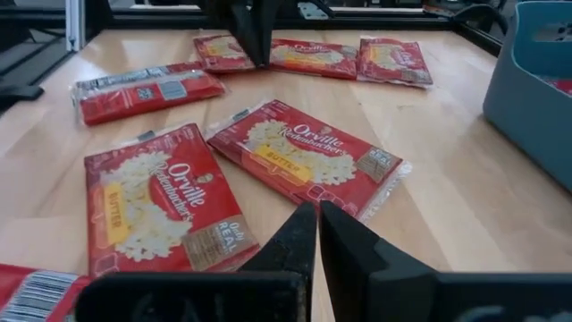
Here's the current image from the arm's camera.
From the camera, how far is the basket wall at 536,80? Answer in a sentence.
The picture puts the basket wall at 536,80 at a depth of 26.4 centimetres.
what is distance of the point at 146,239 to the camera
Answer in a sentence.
Along the camera's viewing axis, the point at 146,239 is 19.2 centimetres out.
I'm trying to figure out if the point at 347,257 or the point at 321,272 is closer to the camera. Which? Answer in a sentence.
Checking the point at 347,257 against the point at 321,272, the one with less depth is the point at 347,257.
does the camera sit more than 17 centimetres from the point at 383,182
Yes
